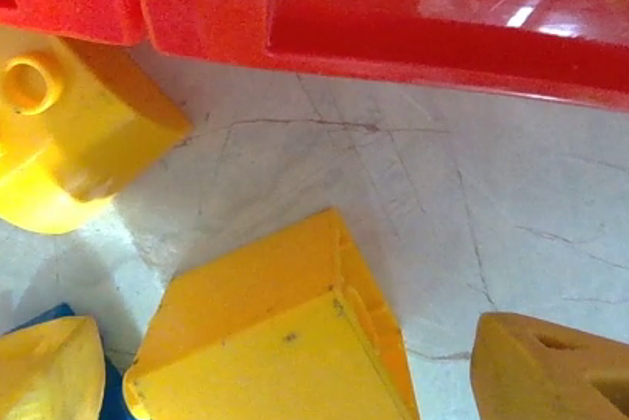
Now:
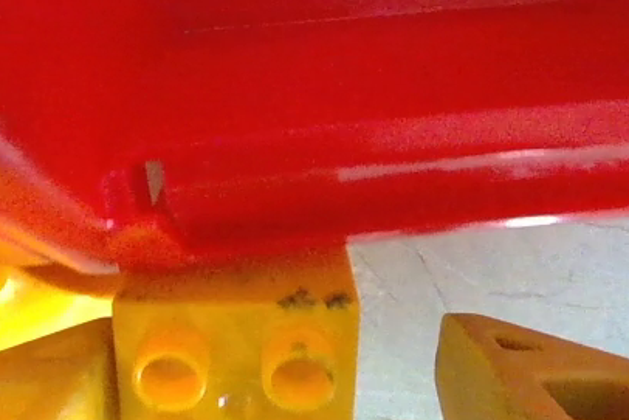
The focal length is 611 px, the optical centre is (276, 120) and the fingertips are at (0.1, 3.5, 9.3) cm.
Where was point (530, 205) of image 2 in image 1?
[603, 80]
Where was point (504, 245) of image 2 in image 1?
[544, 178]
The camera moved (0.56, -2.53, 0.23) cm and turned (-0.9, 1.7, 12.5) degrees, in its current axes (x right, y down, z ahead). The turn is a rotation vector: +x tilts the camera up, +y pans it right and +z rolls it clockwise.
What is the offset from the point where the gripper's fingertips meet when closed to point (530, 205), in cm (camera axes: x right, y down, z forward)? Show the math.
Same point in image 1: (603, 80)
Lens distortion: small
With the camera's turn undone = (603, 80) rotated by (0.9, -1.7, -12.5) degrees = (564, 4)
Disparity in y = 4 − 205 = -201 px
Pixels from centre = 4 − 120 = -116 px
Depth = (focal length × move down − pixels from centre × move ahead) / disparity = (611 × (-2.53) − (-116) × 0.23) / (-201) = (-1545.83 − (-26.68)) / (-201) = -1519.15 / (-201) = 7.6 cm
Right of the camera = (x − centre x) × depth / focal length = (530 − 276) × 7.6 / 611 = 3.2 cm
Down from the camera = (y − centre y) × depth / focal length = (205 − 120) × 7.6 / 611 = 1.1 cm
Offset = (right, down, depth) − fingertips = (3.2, 1.1, 7.6) − (0.1, 3.5, 9.3) = (3.1, -2.4, -1.7) cm
Between the fingers? no
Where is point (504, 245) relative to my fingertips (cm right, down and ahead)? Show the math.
Same point in image 1: (544, 178)
Lens distortion: small
With the camera's turn undone = (544, 178) rotated by (0.9, -1.7, -12.5) degrees = (528, 111)
Disparity in y = 111 − 245 = -134 px
Pixels from centre = 111 − 120 = -9 px
Depth = (focal length × move down − pixels from centre × move ahead) / disparity = (611 × (-2.53) − (-9) × 0.23) / (-134) = (-1545.83 − (-2.07)) / (-134) = -1543.76 / (-134) = 11.5 cm
Right of the camera = (x − centre x) × depth / focal length = (504 − 276) × 11.5 / 611 = 4.3 cm
Down from the camera = (y − centre y) × depth / focal length = (245 − 120) × 11.5 / 611 = 2.4 cm
Offset = (right, down, depth) − fingertips = (4.3, 2.4, 11.5) − (0.1, 3.5, 9.3) = (4.2, -1.1, 2.2) cm
Between the fingers? no
